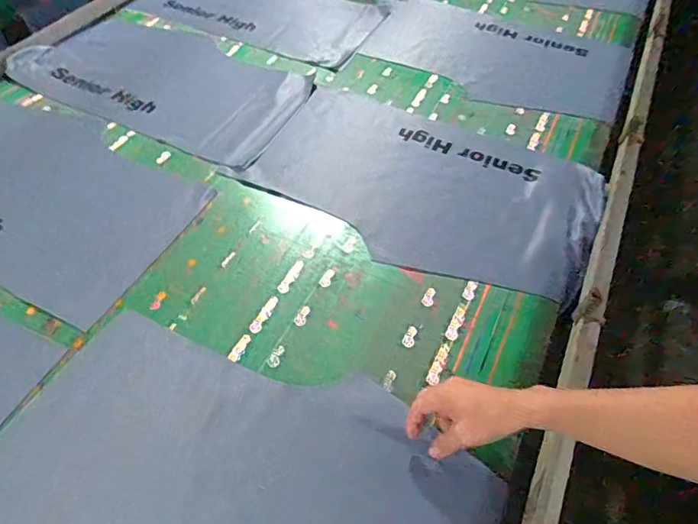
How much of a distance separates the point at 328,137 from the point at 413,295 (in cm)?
40.4

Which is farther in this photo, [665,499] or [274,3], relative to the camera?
[274,3]

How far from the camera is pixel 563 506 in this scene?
1.898ft

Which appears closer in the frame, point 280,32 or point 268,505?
point 268,505

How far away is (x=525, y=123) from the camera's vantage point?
1.051 m

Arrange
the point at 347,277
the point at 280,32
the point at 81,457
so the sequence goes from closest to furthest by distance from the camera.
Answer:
the point at 81,457 → the point at 347,277 → the point at 280,32

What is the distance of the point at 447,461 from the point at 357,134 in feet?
2.117

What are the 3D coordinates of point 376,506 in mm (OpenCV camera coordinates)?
(32, 284, 594)

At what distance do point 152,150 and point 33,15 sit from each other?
3.785 feet

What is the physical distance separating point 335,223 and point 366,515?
0.451 meters

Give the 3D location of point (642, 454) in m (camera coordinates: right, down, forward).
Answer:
(0.292, 0.191, 0.508)

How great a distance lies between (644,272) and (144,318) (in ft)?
2.382

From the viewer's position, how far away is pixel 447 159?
3.179 feet

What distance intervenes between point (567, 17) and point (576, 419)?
3.981 ft

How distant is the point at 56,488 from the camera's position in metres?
0.594

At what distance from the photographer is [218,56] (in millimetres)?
1166

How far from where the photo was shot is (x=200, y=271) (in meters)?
0.797

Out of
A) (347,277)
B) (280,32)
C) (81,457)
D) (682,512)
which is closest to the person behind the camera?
(682,512)

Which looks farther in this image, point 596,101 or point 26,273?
point 596,101

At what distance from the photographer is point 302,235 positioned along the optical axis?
844 mm

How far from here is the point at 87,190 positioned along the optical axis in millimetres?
899

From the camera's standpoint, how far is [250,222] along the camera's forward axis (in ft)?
2.823

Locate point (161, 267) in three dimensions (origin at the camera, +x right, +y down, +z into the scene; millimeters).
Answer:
(-291, 9, 792)
